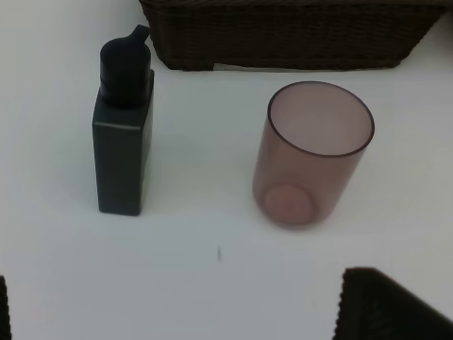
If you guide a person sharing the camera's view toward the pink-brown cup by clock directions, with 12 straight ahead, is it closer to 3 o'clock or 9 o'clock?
3 o'clock

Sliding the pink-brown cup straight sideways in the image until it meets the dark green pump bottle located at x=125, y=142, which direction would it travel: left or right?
left

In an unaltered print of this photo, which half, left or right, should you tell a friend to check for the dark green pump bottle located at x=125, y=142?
left

